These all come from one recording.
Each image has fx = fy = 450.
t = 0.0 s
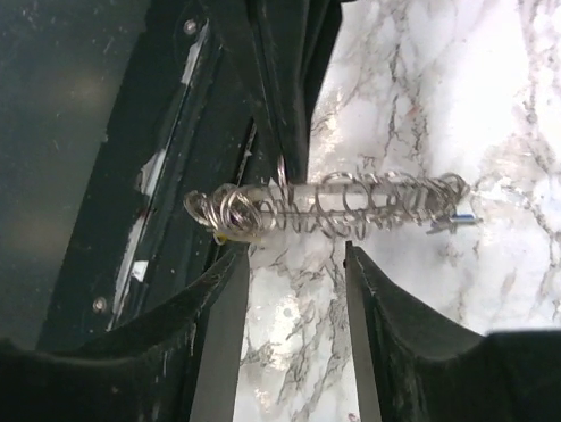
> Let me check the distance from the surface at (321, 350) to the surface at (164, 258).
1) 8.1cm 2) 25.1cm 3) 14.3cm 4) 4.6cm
3) 14.3cm
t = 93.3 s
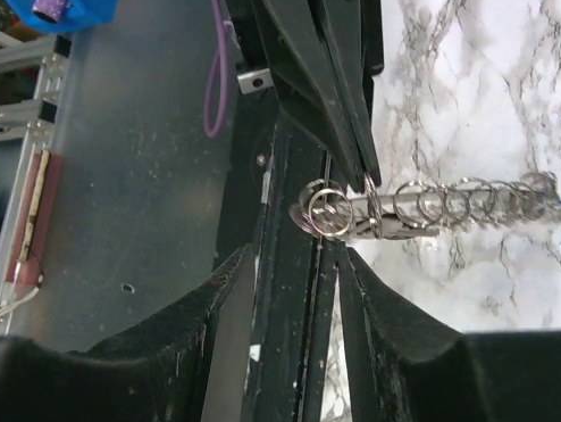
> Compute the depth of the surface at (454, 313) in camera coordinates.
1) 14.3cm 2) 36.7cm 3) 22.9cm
2) 36.7cm
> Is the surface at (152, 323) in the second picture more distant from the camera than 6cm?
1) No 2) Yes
2) Yes
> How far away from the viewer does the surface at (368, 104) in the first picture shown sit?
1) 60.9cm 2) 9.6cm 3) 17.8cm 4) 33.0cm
4) 33.0cm
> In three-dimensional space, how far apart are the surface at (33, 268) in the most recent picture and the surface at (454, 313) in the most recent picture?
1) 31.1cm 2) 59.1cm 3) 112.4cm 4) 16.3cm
2) 59.1cm
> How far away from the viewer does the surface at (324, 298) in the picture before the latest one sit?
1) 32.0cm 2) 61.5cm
1) 32.0cm
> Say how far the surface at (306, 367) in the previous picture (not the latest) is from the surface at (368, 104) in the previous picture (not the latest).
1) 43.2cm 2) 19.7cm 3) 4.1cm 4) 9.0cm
2) 19.7cm
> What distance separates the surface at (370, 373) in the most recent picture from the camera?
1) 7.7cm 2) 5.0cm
1) 7.7cm
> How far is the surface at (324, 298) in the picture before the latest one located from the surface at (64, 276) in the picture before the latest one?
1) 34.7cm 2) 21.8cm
2) 21.8cm
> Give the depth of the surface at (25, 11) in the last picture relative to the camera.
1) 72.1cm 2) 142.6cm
1) 72.1cm
